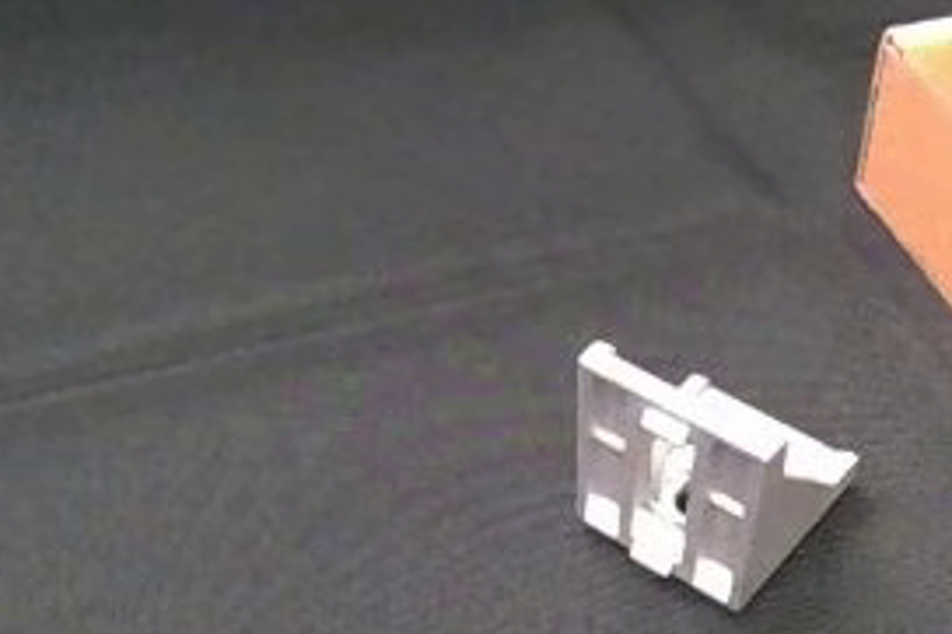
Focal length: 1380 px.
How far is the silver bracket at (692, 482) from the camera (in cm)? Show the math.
Physical size ≈ 4.3 cm
Opposite edges: (579, 424), (803, 539)
Apparent size = √((803 − 579)² + (539 − 424)²) = 252 px
Distance = focal length × physical size / apparent size = 1380 × 4.3 / 252 = 23.5 cm
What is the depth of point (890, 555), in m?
0.240
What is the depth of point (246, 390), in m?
0.267
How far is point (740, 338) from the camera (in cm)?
27.7
